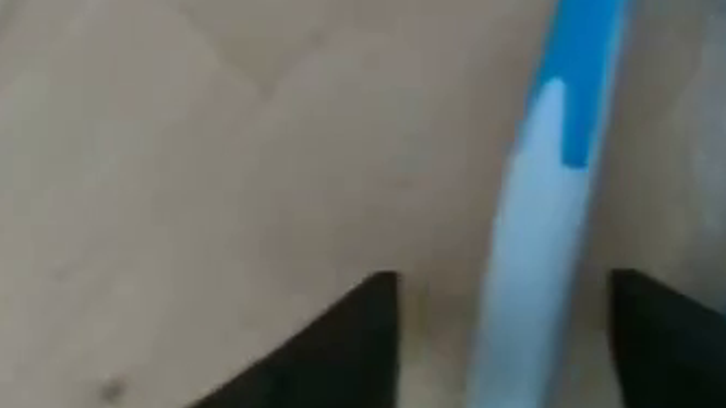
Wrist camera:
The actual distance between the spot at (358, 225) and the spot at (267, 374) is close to 4 cm.
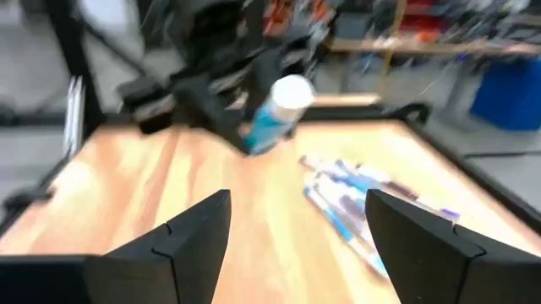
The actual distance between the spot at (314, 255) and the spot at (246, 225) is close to 10 cm.
